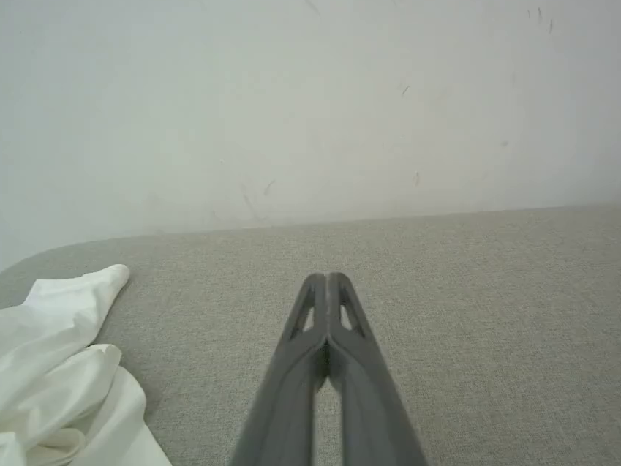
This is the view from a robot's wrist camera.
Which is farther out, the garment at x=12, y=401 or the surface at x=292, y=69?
the surface at x=292, y=69
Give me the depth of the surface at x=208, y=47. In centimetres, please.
~45.0 cm
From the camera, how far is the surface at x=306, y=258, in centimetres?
~36.8 cm
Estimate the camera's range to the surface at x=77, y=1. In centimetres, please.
~42.4 cm
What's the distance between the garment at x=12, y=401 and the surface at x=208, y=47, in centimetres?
~40.8 cm
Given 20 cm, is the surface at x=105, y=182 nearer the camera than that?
nope
